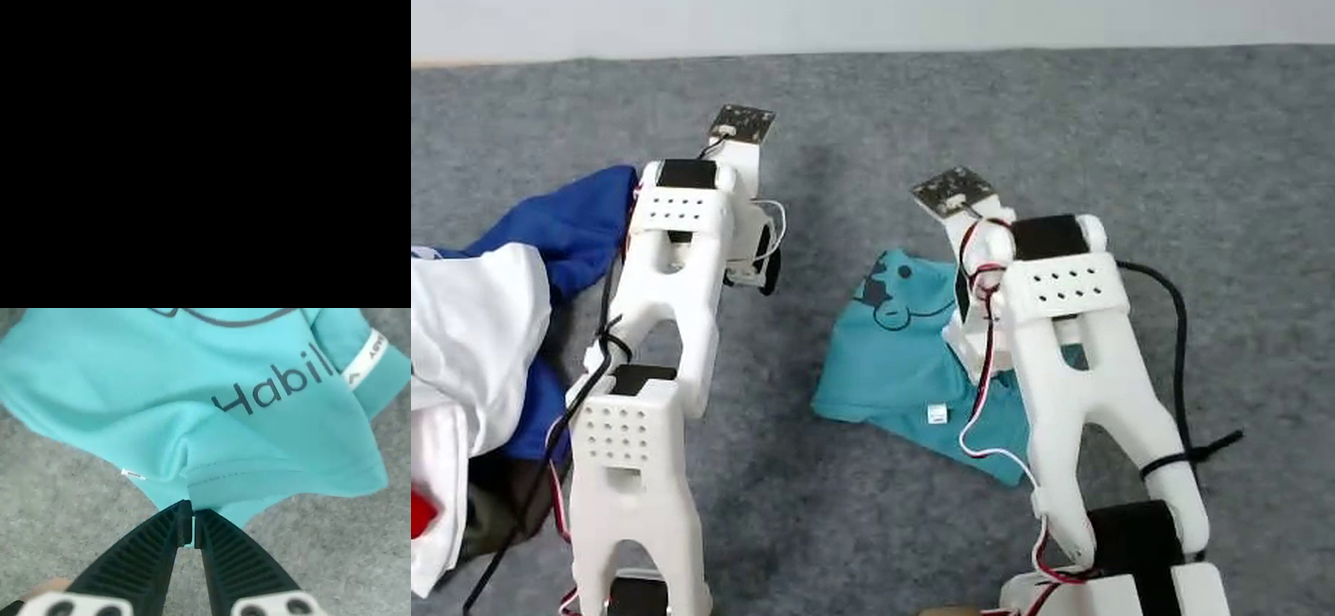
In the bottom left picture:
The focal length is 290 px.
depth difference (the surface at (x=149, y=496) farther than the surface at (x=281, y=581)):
9.2 centimeters.
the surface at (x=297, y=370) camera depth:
14.0 centimeters.
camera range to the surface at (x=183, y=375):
14.6 centimeters.
